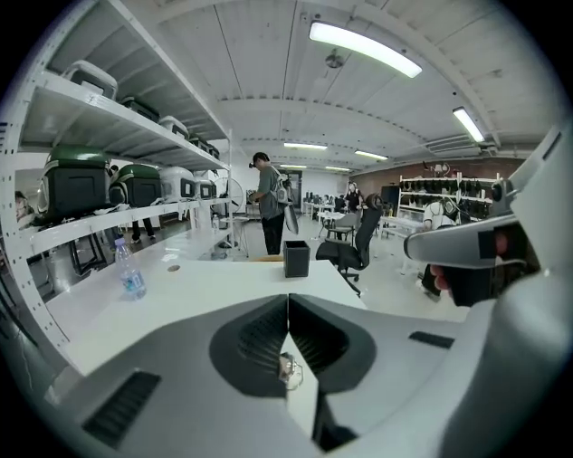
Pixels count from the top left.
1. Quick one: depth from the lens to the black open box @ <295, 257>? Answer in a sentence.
From the viewpoint of this photo, the black open box @ <295, 257> is 0.47 m away.
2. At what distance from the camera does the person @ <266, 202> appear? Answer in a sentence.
The person @ <266, 202> lies at roughly 1.69 m from the camera.
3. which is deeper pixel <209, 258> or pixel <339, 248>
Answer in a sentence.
In this photo, of pixel <209, 258> and pixel <339, 248>, the more distant one is pixel <209, 258>.
